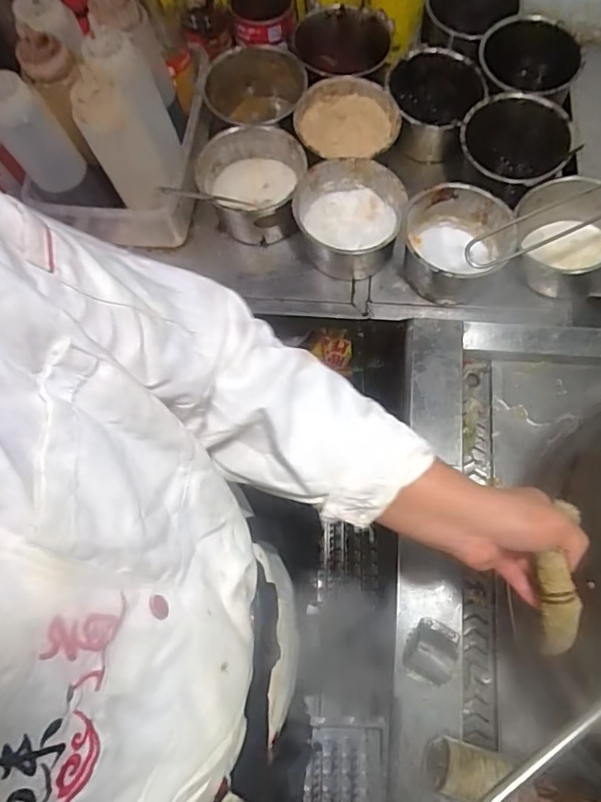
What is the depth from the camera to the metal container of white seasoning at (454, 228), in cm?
74.0
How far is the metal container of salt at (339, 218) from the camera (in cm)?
75.9
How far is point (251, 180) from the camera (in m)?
0.734
